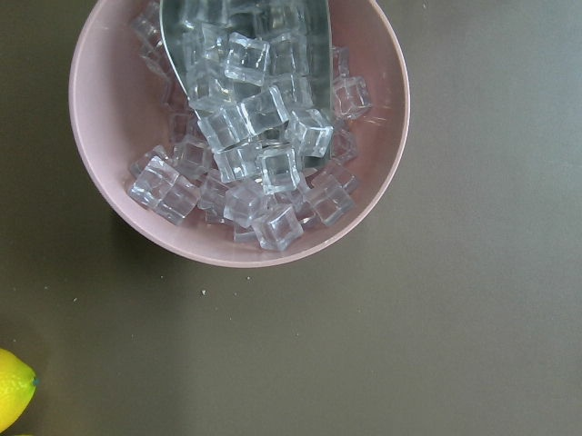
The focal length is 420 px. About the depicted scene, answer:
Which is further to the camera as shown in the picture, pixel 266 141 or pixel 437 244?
pixel 437 244

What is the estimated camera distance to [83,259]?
33.1 cm

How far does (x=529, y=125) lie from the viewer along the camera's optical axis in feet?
1.220

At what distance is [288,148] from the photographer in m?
0.261

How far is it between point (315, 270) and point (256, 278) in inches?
1.92

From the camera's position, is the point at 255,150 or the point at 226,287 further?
the point at 226,287

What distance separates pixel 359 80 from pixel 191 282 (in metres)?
0.203

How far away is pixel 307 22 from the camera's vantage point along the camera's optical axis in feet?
0.852

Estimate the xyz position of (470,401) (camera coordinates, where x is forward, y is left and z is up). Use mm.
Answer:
(363, -154, -161)

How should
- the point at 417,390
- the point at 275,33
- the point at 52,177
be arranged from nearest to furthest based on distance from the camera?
the point at 275,33 → the point at 52,177 → the point at 417,390

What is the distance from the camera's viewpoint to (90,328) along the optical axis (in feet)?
1.084

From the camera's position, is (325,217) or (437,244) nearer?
(325,217)

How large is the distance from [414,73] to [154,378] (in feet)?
1.091

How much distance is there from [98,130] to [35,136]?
0.363 ft

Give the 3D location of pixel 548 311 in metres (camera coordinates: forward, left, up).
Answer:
(0.372, -0.228, -0.084)

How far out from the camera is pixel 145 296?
1.101ft

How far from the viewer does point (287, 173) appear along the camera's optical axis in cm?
26.4

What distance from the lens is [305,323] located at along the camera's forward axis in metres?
0.349

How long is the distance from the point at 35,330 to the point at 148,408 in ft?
0.351

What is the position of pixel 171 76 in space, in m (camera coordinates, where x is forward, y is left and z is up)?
(0.299, 0.086, 0.100)

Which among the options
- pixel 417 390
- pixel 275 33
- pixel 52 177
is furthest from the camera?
pixel 417 390

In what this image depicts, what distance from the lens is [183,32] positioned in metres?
0.254

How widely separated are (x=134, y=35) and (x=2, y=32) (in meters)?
0.135
